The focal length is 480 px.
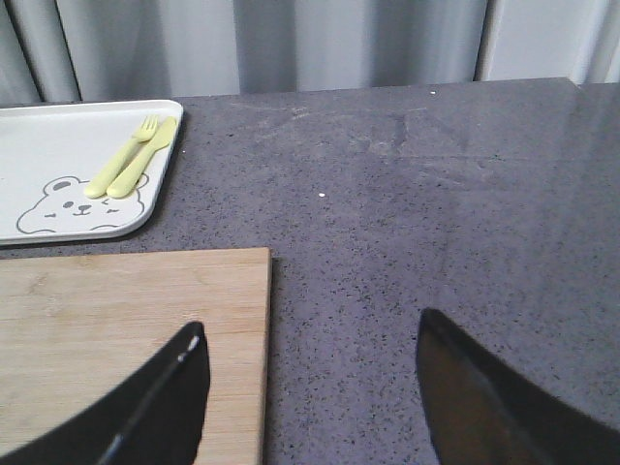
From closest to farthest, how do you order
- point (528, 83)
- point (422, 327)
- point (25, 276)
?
point (422, 327)
point (25, 276)
point (528, 83)

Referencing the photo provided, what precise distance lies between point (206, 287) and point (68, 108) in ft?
1.324

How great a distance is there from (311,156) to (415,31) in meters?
0.254

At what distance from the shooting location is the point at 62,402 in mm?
286

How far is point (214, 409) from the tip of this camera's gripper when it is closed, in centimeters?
18.7

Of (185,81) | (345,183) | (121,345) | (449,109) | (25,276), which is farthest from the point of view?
(185,81)

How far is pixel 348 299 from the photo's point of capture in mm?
362

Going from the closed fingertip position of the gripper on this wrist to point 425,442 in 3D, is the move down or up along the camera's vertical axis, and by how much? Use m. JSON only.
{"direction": "down", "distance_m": 0.095}

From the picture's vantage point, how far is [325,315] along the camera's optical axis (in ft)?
1.151

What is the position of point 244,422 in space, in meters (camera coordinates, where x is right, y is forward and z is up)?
(-0.035, 0.271, -0.114)

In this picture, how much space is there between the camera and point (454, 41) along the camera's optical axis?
0.646m

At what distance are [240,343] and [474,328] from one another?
0.162 metres

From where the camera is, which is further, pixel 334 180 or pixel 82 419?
pixel 334 180

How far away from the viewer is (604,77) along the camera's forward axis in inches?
25.54

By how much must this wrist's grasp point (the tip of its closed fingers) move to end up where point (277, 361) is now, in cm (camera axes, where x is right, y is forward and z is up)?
(-2.3, 20.4, -6.2)

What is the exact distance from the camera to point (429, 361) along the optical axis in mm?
104

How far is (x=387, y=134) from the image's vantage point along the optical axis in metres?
0.562

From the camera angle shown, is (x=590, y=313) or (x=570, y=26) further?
(x=570, y=26)

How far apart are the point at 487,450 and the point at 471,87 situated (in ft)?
2.128

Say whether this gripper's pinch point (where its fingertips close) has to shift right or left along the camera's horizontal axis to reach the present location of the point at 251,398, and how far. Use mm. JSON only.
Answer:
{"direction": "left", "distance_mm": 36}

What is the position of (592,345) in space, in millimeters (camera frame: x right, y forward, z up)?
(191, 323, -83)

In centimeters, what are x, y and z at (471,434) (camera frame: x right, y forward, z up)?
(2.8, 8.2, -3.6)

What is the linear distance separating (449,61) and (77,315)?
56.3 centimetres

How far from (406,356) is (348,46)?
1.530 feet

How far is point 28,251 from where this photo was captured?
421 mm

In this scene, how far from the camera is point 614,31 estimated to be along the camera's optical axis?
0.611m

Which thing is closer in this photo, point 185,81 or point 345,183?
point 345,183
